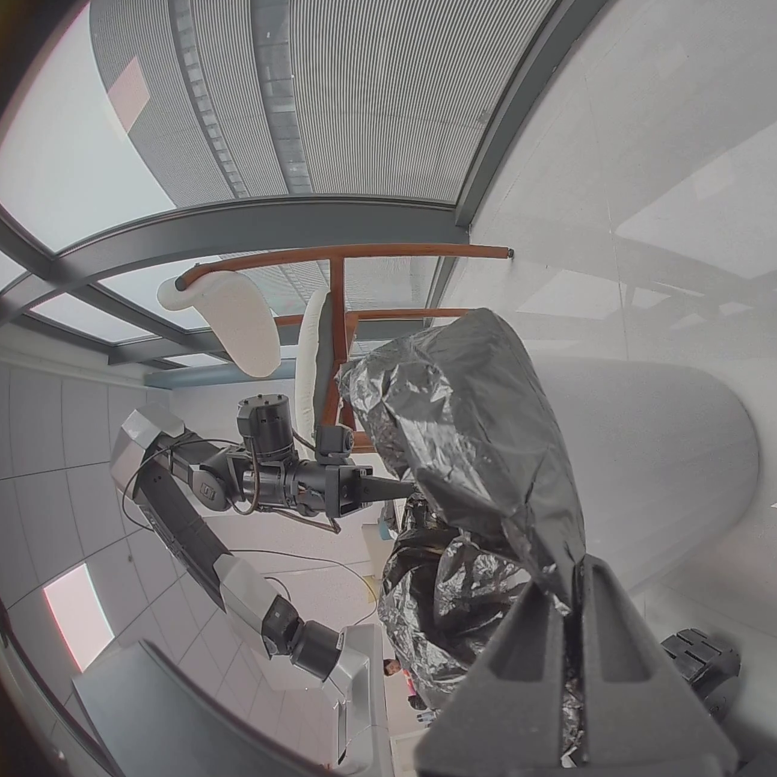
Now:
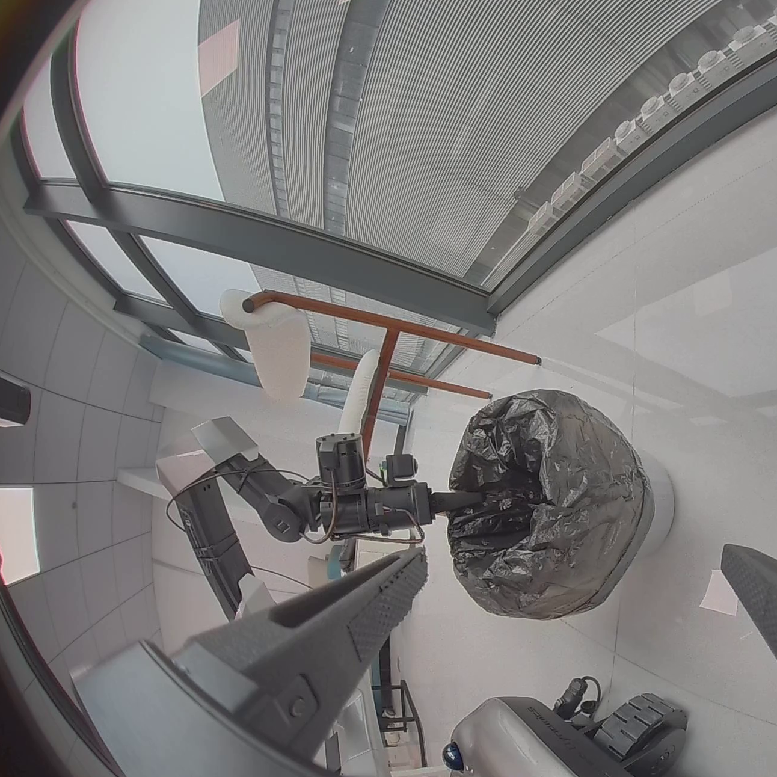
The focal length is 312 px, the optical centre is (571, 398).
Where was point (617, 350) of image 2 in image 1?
[585, 198]
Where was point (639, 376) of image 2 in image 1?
[614, 216]
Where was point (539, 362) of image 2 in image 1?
[510, 253]
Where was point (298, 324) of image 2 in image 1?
[240, 285]
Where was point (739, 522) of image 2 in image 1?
out of view
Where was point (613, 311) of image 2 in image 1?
[572, 158]
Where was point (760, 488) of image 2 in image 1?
out of view
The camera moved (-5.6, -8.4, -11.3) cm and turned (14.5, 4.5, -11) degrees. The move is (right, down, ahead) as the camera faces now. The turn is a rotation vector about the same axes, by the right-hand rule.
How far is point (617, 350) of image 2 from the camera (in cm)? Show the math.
Same point in image 1: (585, 198)
Lens distortion: too large to triangulate
Depth by eye ≈ 57.9 cm
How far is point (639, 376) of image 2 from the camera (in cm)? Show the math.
Same point in image 1: (614, 216)
Lens distortion: too large to triangulate
Depth by eye ≈ 52.1 cm
